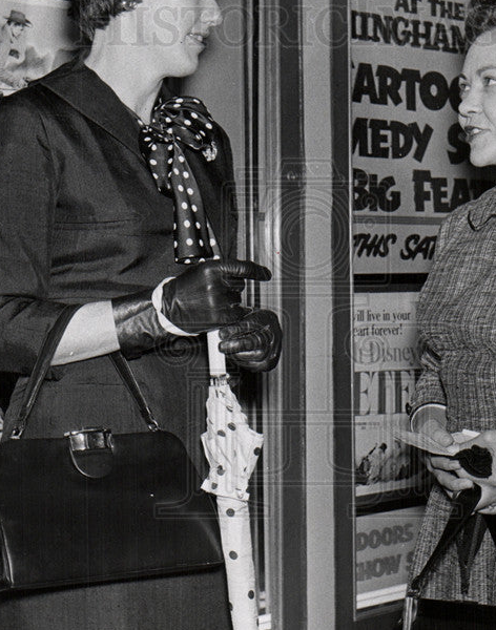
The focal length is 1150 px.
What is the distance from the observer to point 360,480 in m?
2.58

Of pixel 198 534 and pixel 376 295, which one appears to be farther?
pixel 376 295

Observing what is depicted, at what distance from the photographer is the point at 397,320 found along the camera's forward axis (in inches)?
101

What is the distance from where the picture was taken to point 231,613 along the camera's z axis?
206cm

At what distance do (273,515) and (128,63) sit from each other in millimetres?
1025

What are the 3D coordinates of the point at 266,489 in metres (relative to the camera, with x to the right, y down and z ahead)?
(0.04, 0.38, 2.47)

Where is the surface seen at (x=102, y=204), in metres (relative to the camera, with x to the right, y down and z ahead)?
(-0.24, -0.18, 1.94)

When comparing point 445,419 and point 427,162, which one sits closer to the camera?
point 445,419

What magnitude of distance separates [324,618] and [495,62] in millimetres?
1261

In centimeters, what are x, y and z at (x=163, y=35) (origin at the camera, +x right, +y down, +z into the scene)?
(-14, -48, 199)

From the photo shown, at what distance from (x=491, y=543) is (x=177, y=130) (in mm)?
925

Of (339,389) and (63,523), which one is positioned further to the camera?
(339,389)

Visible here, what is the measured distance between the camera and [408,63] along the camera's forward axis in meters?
2.57

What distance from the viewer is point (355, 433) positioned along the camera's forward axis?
255cm

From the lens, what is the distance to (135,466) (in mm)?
1906

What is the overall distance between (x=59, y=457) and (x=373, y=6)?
1234mm

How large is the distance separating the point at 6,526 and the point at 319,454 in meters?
0.90

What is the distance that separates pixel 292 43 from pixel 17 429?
1.04m

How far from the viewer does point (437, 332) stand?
2092 millimetres

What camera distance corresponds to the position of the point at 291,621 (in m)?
2.49

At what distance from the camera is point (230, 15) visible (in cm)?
235
